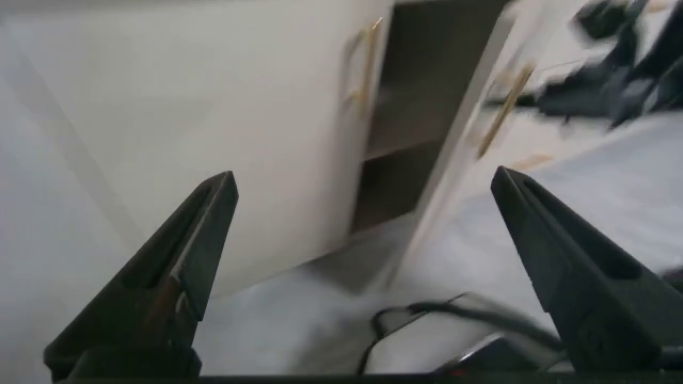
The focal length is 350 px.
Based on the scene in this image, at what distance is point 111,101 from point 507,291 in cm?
100.9

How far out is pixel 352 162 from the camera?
64.3cm

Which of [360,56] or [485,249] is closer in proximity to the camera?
[360,56]

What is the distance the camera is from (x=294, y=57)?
40.7cm

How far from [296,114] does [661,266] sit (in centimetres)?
128.2

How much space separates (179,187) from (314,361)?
539 mm

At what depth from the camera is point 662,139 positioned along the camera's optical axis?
1498mm

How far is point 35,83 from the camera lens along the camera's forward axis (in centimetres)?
29.4

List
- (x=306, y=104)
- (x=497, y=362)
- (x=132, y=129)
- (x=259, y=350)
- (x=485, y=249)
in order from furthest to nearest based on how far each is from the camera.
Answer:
(x=485, y=249) > (x=259, y=350) > (x=497, y=362) > (x=306, y=104) > (x=132, y=129)

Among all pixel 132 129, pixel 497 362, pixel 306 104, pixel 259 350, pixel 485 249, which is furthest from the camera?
pixel 485 249

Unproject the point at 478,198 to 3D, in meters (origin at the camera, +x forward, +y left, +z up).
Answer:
(1.175, -0.474, -0.012)

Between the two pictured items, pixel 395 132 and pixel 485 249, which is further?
pixel 485 249

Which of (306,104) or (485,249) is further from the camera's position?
(485,249)

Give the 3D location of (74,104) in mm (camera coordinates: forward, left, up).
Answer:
(321, 247, 85)

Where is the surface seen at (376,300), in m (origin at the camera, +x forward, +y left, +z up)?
(0.918, -0.098, -0.278)

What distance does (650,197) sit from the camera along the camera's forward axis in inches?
49.97

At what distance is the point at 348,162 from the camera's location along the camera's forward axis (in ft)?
2.077

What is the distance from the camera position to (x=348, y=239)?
0.889 m

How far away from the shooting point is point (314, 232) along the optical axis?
0.765 meters

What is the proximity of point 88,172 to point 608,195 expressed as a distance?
153.1 centimetres

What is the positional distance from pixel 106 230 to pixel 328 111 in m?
0.352

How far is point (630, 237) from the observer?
1138mm

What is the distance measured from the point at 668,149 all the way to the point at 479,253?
1139mm
